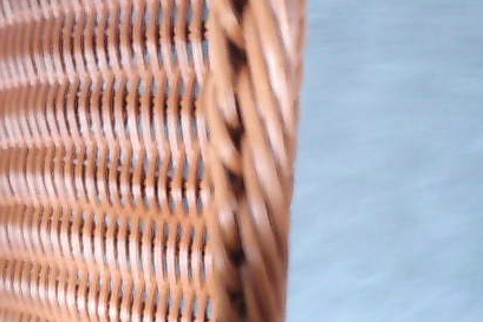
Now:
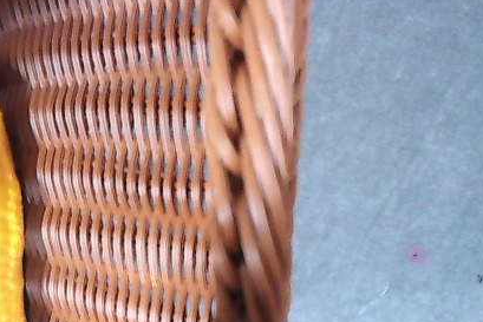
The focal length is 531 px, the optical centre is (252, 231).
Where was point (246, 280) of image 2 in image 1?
moved
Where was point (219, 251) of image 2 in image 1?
moved
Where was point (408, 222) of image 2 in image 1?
[410, 303]
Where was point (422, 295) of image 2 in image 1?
out of view
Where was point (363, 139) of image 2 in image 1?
[345, 212]
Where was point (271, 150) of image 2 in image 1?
moved
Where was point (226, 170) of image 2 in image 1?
moved
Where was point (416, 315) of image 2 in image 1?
out of view
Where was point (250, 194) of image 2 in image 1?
moved
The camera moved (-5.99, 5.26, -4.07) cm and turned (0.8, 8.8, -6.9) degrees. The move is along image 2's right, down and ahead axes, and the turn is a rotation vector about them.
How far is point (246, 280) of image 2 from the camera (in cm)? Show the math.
Same point in image 1: it moved, so can't triangulate
Estimated depth ~ 9.3 cm
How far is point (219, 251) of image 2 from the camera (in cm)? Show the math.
Same point in image 1: it moved, so can't triangulate
Estimated depth ~ 9.5 cm
